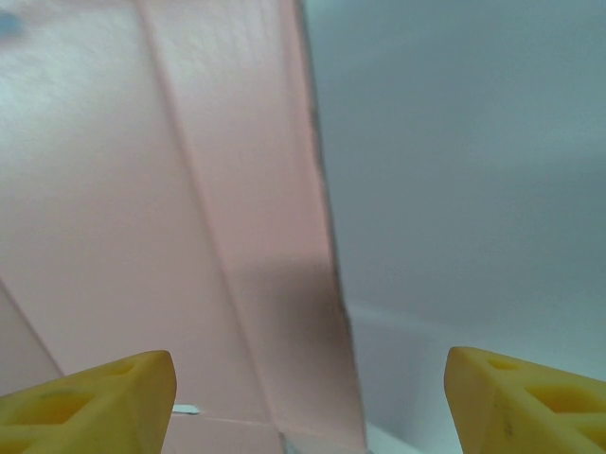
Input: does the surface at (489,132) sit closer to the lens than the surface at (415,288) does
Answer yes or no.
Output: yes
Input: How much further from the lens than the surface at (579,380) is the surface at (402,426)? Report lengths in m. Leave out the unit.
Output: 0.105
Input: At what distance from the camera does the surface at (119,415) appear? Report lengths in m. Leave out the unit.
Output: 0.069
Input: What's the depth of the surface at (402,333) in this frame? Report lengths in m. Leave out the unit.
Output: 0.189
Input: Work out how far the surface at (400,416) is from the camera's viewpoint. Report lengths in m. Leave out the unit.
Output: 0.180
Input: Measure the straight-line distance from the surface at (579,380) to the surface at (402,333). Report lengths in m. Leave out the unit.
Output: 0.120
